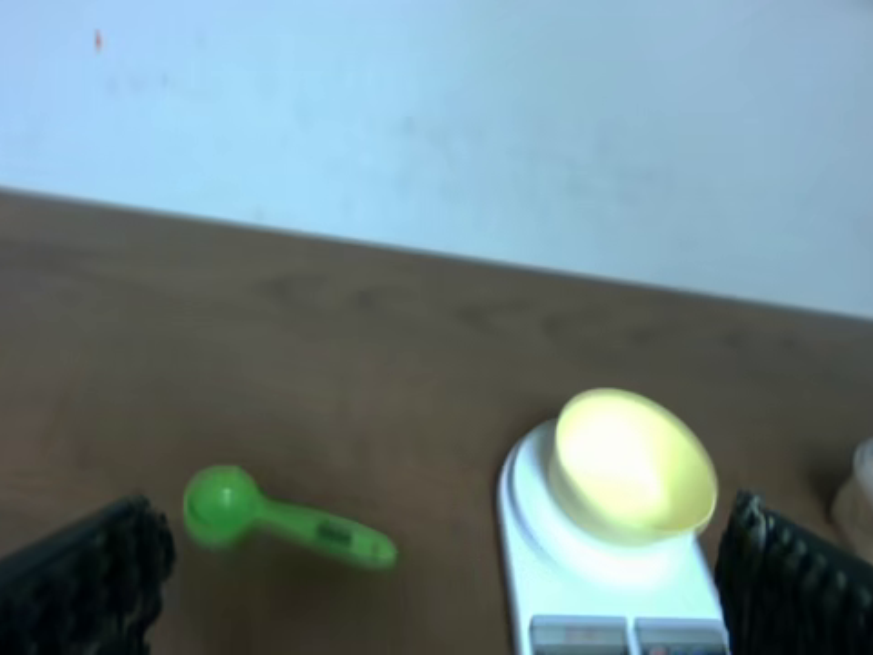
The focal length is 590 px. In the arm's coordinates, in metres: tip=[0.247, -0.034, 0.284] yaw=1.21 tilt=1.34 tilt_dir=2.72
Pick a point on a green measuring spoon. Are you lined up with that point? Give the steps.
Green measuring spoon: pixel (230, 508)
Where the gripper would land if lowered straight down: below the picture
Error right in the picture ≈ -0.078 m
Error up in the picture ≈ 0.163 m
Picture right, in the arm's axes = (cos(yaw), sin(yaw)) = (cos(1.21), sin(1.21)) = (0.353, 0.936)
Picture up, in the arm's axes = (-sin(yaw), cos(yaw)) = (-0.936, 0.353)
Move = error right × picture right + error up × picture up = -0.078 × (0.353, 0.936) + 0.163 × (-0.936, 0.353) = (-0.180, -0.015) m
New position = tip + move = (0.247, -0.034) + (-0.180, -0.015) = (0.067, -0.049) m
Distance to move = √((-0.180)² + (-0.015)²) = 0.181 m
Lined up (within 0.02 m)? 0.181 ≥ 0.02, so no
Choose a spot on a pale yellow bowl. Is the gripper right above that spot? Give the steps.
Pale yellow bowl: pixel (630, 475)
Where the gripper would land if lowered straight down: below the picture
Error right in the picture ≈ 0.204 m
Error up in the picture ≈ 0.226 m
Picture right, in the arm's axes = (cos(yaw), sin(yaw)) = (cos(1.21), sin(1.21)) = (0.353, 0.936)
Picture up, in the arm's axes = (-sin(yaw), cos(yaw)) = (-0.936, 0.353)
Move = error right × picture right + error up × picture up = 0.204 × (0.353, 0.936) + 0.226 × (-0.936, 0.353) = (-0.140, 0.271) m
New position = tip + move = (0.247, -0.034) + (-0.140, 0.271) = (0.107, 0.237) m
Distance to move = √((-0.140)² + 0.271²) = 0.305 m
Lined up (within 0.02 m)? 0.305 ≥ 0.02, so no
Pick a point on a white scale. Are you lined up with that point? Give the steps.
White scale: pixel (610, 599)
Where the gripper would land if lowered straight down: below the picture
Error right in the picture ≈ 0.179 m
Error up in the picture ≈ 0.136 m
Picture right, in the arm's axes = (cos(yaw), sin(yaw)) = (cos(1.21), sin(1.21)) = (0.353, 0.936)
Picture up, in the arm's axes = (-sin(yaw), cos(yaw)) = (-0.936, 0.353)
Move = error right × picture right + error up × picture up = 0.179 × (0.353, 0.936) + 0.136 × (-0.936, 0.353) = (-0.064, 0.216) m
New position = tip + move = (0.247, -0.034) + (-0.064, 0.216) = (0.183, 0.182) m
Distance to move = √((-0.064)² + 0.216²) = 0.225 m
Lined up (within 0.02 m)? 0.225 ≥ 0.02, so no
